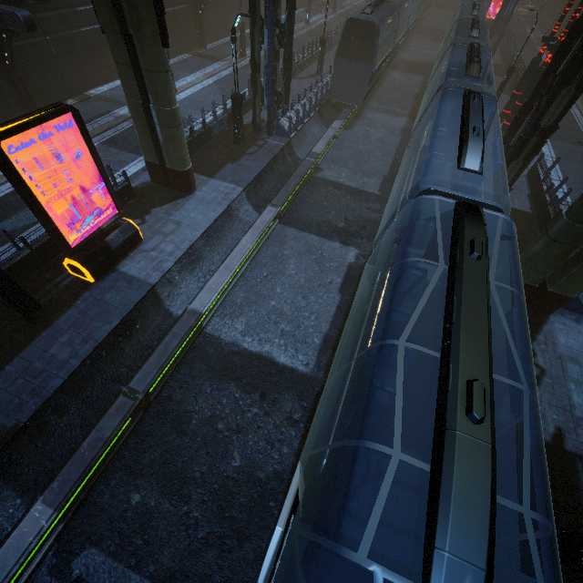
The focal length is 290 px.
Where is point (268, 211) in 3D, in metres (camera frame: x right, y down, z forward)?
(-1.12, -3.83, 14.00)

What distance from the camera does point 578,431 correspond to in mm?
8336

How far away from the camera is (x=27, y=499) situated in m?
7.21

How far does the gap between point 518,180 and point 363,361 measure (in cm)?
1701

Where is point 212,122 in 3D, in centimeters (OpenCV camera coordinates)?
(-458, -982, 1694)

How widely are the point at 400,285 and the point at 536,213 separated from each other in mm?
13943

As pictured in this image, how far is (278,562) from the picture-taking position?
377cm

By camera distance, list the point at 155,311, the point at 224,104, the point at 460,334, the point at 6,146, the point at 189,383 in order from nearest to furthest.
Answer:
the point at 460,334 → the point at 189,383 → the point at 155,311 → the point at 6,146 → the point at 224,104

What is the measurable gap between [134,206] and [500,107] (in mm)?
29286

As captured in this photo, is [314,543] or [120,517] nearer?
[314,543]

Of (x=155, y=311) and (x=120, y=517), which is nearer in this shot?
(x=120, y=517)

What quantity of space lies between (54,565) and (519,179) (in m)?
24.9

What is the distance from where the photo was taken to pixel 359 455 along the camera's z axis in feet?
15.2

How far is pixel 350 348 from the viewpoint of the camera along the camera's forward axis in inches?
279

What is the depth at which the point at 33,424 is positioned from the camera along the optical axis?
299 inches

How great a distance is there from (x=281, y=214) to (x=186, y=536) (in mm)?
12676

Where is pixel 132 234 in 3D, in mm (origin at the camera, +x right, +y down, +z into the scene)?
(-5964, -2136, 10938)

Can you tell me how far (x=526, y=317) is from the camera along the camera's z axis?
35.2ft

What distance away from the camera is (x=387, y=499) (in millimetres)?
4441

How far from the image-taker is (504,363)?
9.51 m

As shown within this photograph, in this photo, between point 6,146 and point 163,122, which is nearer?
point 163,122

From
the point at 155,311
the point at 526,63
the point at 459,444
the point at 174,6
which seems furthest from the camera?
the point at 526,63

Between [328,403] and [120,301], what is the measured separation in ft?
25.4
